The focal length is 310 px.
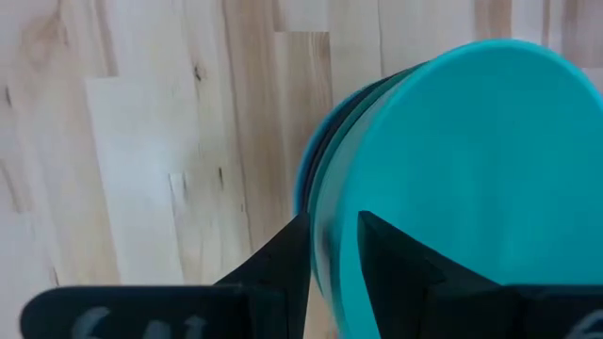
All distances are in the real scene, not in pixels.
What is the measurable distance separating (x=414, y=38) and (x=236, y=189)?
19.4 cm

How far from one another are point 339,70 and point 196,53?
0.358 feet

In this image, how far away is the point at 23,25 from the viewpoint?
19.2 centimetres

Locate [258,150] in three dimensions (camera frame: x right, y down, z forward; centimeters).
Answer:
(-3.6, -1.7, 23.8)

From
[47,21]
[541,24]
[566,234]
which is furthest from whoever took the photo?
[541,24]

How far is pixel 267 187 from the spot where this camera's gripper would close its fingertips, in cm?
13.9

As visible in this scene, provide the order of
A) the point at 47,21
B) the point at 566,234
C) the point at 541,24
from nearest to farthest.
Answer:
the point at 566,234
the point at 47,21
the point at 541,24

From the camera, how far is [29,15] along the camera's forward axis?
0.631 feet

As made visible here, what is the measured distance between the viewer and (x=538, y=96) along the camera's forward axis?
140 mm

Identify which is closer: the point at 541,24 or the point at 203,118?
the point at 203,118

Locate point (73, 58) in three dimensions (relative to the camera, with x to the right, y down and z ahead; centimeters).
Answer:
(-15.4, -7.6, 20.1)

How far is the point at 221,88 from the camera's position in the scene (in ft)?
0.740

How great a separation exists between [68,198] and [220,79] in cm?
13.5

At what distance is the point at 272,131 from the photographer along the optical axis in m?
0.238

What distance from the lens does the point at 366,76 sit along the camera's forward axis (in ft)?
0.823

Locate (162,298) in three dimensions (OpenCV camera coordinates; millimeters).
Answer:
(-17, 15, 35)

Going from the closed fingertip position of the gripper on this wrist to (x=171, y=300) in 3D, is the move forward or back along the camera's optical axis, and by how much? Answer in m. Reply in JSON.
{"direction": "back", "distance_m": 0.074}

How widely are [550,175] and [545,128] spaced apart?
26 mm

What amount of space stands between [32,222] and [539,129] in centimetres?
31.4

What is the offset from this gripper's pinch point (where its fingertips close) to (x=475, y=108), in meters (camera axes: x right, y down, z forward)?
(0.075, -0.051, 0.042)

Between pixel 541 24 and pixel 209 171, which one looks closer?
pixel 209 171

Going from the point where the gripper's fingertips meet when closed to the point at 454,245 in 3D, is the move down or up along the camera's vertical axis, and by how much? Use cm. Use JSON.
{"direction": "down", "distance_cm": 2.3}

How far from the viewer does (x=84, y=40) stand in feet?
0.659

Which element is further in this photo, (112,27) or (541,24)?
(541,24)

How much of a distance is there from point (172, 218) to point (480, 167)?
0.209 metres

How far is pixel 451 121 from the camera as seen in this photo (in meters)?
0.156

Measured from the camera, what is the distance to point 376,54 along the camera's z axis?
250mm
